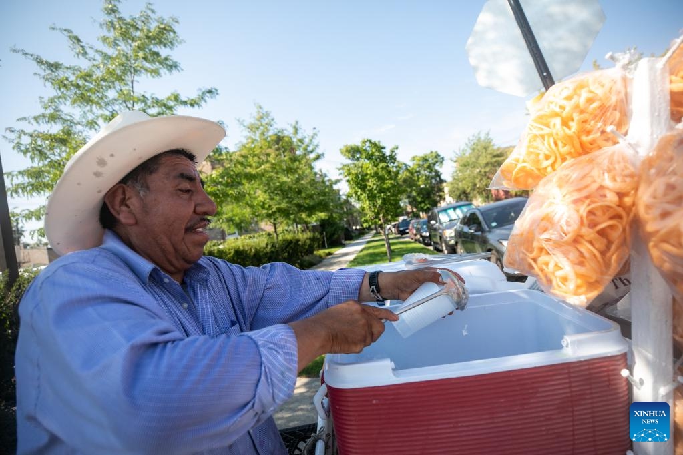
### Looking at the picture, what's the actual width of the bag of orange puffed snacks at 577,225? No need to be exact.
about 9 inches

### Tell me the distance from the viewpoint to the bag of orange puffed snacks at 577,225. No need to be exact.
about 33 inches

